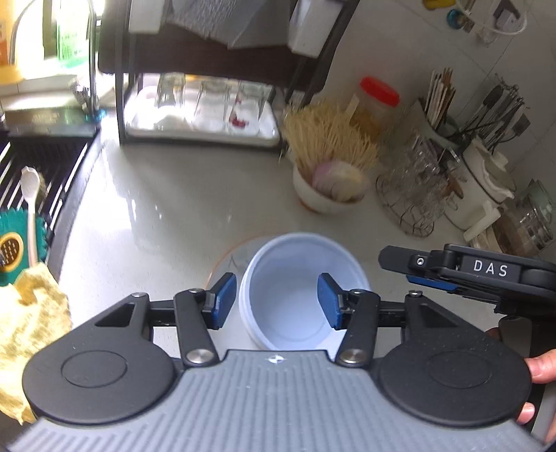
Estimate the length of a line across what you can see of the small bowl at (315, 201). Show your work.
Physical size ≈ 8.7 cm
Edges: (293, 182), (348, 210)
Apparent size = √((348 − 293)² + (210 − 182)²) = 62 px
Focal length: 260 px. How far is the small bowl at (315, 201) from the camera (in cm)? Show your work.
Depth = focal length × physical size ÷ apparent size = 260 × 8.7 ÷ 62 = 36.5 cm
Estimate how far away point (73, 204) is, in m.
0.271
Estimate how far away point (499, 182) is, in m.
0.421
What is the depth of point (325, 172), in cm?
32.3
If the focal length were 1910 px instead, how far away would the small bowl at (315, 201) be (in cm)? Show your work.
Depth = focal length × physical size ÷ apparent size = 1910 × 8.7 ÷ 62 = 268.0 cm
